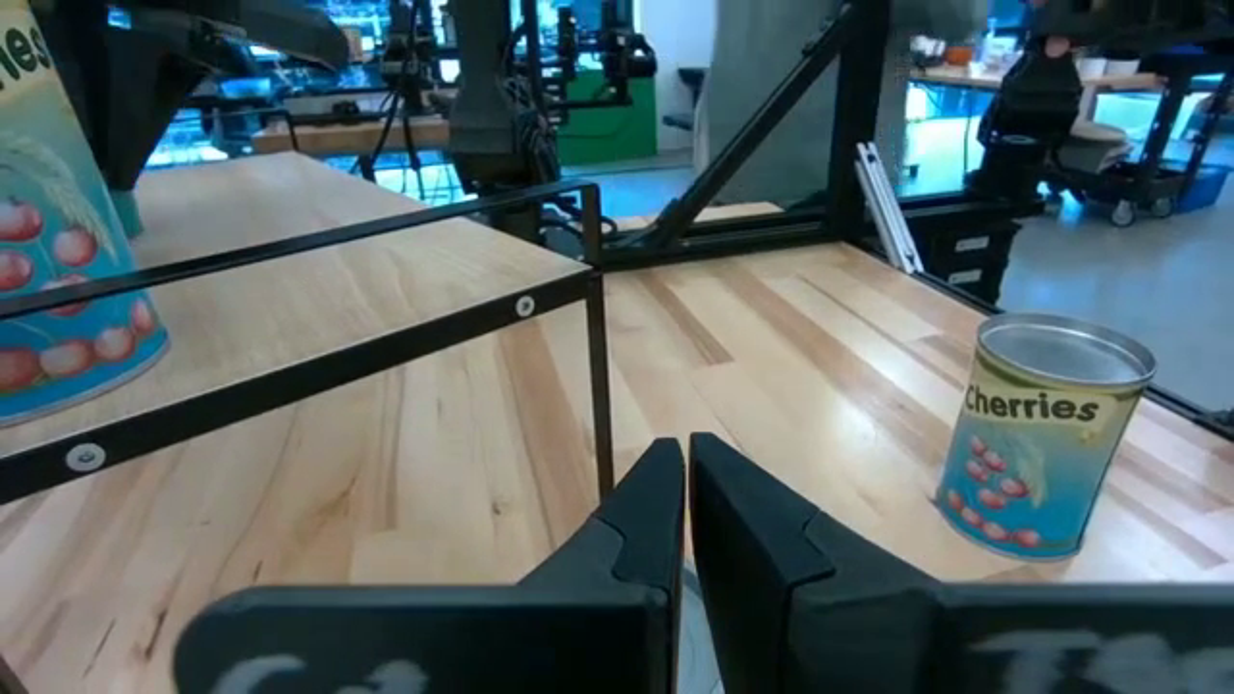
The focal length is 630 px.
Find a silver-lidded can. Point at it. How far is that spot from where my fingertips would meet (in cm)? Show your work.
Where the fingertips would meet: at (681, 462), depth ≈ 11.0 cm
Silver-lidded can: at (1065, 373), depth ≈ 26.8 cm
Ahead = object depth - fingertip depth = 26.8 - 11.0 = 15.8 cm
Right of the fingertips ≈ 18.1 cm
Down from the fingertips ≈ -1.1 cm
Total distance = √(ahead² + right² + down²) = √(15.8² + 18.1² + (-1.1)²) = 24.1 cm
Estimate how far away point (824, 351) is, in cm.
47.8
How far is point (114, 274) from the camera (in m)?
0.172
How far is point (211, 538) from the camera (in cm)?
32.3
